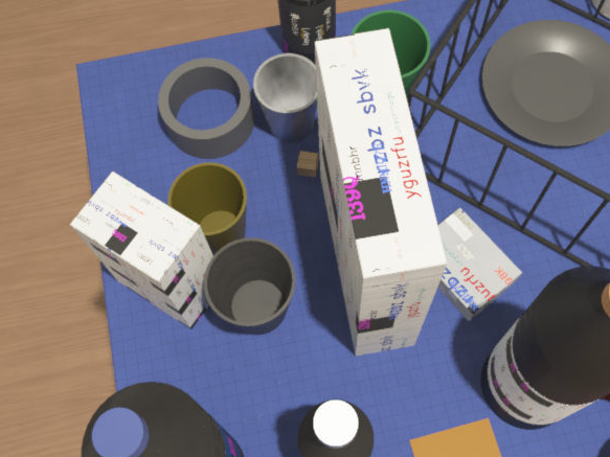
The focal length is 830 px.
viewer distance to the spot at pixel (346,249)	678 mm
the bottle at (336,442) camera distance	561 mm
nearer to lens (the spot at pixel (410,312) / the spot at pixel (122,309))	The spot at pixel (410,312)
